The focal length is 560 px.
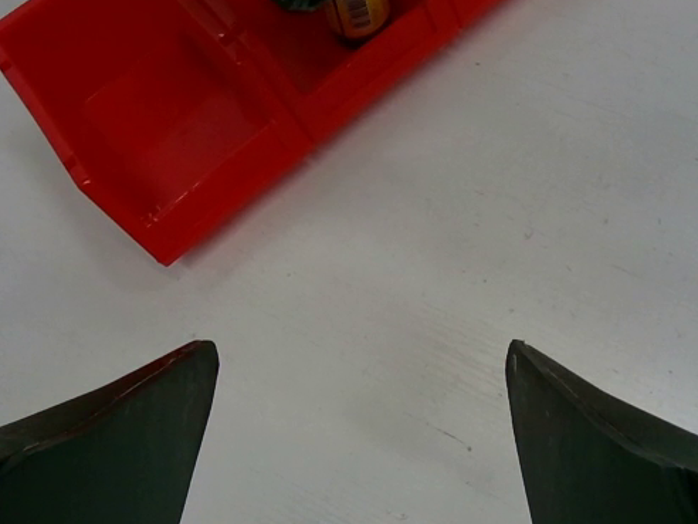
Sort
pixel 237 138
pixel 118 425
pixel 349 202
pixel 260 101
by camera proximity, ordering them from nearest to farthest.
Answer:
pixel 118 425
pixel 260 101
pixel 349 202
pixel 237 138

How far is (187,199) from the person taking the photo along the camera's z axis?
13.40 inches

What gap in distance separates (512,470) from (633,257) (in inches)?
5.63

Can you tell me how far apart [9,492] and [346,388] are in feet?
0.87

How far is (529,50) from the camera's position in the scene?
37.7 centimetres

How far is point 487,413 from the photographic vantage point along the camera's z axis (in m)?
0.31

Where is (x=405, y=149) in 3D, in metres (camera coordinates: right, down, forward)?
(0.038, -0.074, 0.372)

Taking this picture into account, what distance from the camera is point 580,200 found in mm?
336

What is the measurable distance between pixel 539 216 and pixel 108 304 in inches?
11.31

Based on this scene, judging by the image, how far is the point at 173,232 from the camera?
34.5 centimetres

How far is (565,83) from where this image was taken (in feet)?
1.19

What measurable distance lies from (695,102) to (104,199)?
14.31 inches

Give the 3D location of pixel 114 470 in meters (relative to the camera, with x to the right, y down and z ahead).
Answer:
(-0.040, 0.036, 0.095)

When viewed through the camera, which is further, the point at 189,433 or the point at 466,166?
the point at 466,166

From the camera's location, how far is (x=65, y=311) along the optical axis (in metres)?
0.39

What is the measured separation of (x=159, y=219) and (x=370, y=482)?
197 mm

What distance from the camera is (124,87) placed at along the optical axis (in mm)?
433

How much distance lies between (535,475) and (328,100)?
0.914 feet

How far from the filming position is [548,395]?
0.363 feet

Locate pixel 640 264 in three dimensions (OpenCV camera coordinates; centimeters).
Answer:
(17.1, 0.1, 31.6)

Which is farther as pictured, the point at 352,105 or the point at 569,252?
the point at 352,105

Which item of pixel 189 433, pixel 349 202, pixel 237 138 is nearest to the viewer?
pixel 189 433

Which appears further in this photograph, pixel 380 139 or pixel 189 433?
pixel 380 139
